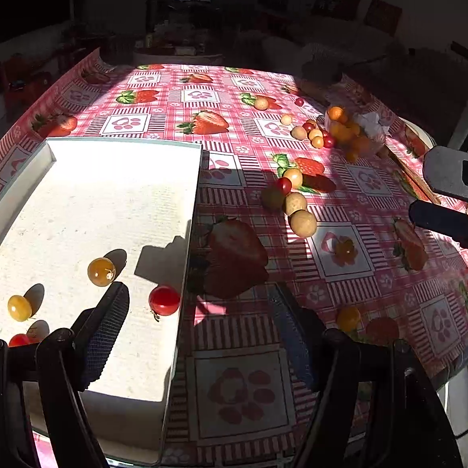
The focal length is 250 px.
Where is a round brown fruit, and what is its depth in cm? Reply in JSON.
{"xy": [302, 222], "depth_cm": 22.4}
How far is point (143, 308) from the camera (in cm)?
17.5
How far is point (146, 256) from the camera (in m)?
0.20
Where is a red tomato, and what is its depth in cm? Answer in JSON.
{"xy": [164, 300], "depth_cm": 16.3}
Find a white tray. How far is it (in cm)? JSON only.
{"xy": [84, 198], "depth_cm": 24.4}
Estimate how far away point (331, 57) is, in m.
1.18
